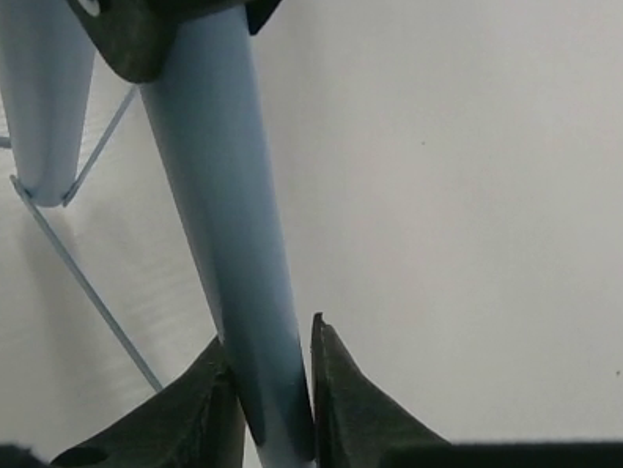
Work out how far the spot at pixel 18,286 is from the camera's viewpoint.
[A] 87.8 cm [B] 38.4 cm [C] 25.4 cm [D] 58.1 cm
[C]
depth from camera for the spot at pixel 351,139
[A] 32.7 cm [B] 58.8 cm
[A]
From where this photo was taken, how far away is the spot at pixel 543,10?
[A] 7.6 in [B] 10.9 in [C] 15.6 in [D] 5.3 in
[C]
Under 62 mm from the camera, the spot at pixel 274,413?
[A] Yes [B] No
[B]
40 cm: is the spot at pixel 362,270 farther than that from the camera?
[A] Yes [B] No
[B]
